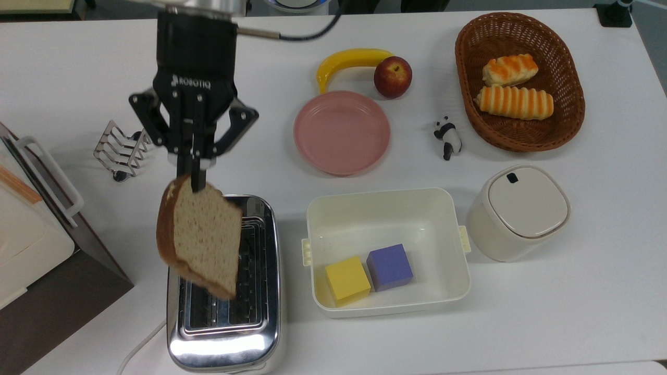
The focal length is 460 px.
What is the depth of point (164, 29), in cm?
42.5
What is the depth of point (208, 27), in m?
0.421
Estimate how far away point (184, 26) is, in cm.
41.7
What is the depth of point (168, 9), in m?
0.432
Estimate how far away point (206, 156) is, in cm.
47.8
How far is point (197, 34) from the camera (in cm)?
42.1
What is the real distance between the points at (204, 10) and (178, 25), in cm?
2.7
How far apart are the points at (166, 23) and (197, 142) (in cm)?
11.6
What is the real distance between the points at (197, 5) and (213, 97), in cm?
8.5
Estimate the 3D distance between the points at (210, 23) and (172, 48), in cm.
4.1
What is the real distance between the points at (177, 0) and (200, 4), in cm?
2.0
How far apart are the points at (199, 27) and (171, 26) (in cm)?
2.6
